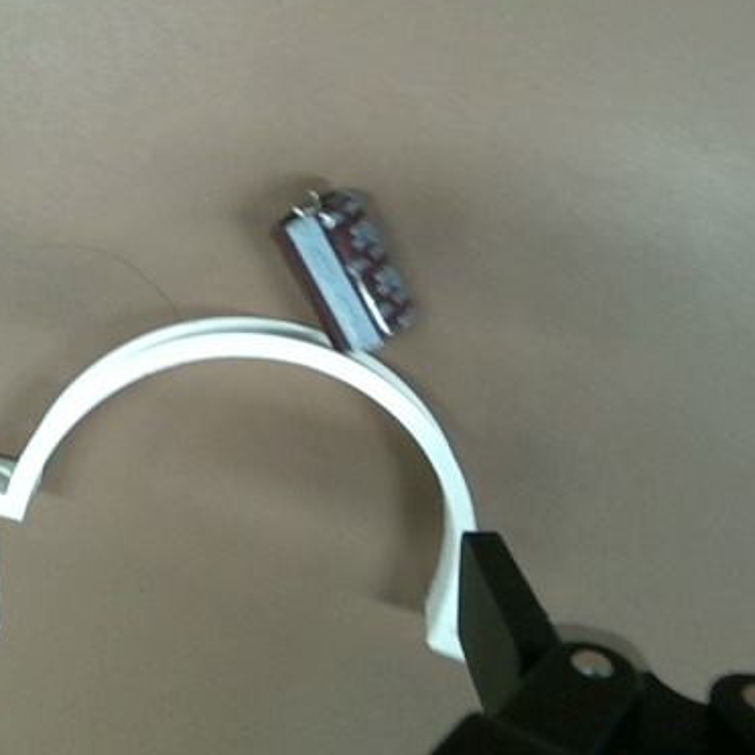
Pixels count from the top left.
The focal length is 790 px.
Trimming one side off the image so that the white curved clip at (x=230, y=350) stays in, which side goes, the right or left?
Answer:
Right.
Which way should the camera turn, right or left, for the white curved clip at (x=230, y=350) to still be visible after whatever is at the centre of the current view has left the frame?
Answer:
Left.
